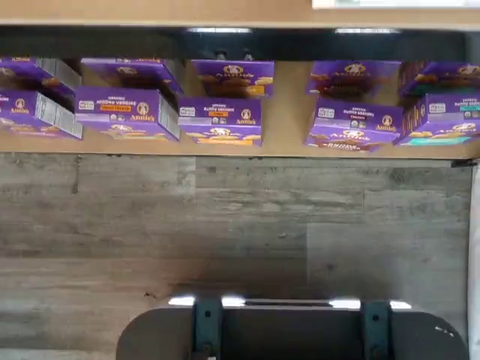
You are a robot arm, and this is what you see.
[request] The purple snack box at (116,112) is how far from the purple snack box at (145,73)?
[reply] 9.6 centimetres
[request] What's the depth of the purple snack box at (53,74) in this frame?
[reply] 80.1 centimetres
